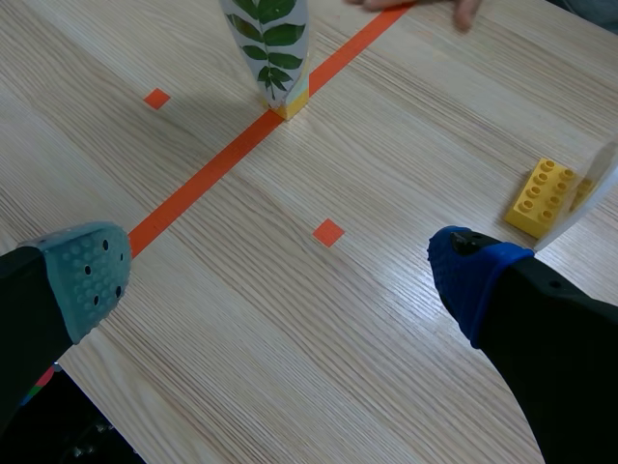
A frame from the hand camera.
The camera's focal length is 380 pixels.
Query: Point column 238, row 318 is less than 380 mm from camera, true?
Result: yep
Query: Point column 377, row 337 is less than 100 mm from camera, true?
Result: nope
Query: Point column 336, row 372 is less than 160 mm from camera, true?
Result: nope
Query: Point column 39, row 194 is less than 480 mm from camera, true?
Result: yep
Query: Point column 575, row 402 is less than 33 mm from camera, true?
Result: nope
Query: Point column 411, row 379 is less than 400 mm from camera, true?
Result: yep
